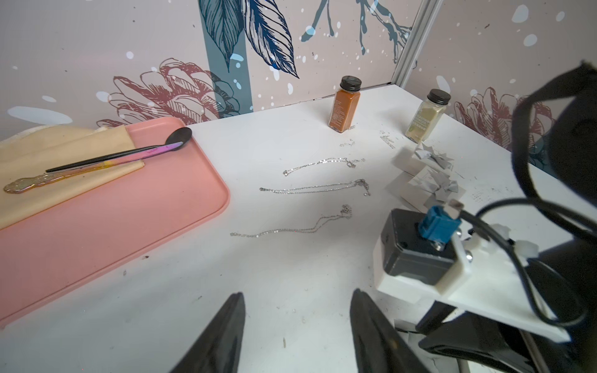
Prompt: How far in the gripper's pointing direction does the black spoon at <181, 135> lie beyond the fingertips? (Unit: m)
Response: ~0.323 meters

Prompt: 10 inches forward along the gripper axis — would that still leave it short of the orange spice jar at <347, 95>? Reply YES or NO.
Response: YES

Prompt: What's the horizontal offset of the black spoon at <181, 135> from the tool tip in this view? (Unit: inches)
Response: left: 8.5 inches

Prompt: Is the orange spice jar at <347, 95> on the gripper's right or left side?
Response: right

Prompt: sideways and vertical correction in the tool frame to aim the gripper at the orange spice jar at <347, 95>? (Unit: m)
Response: right: 0.104 meters and up: 0.043 meters

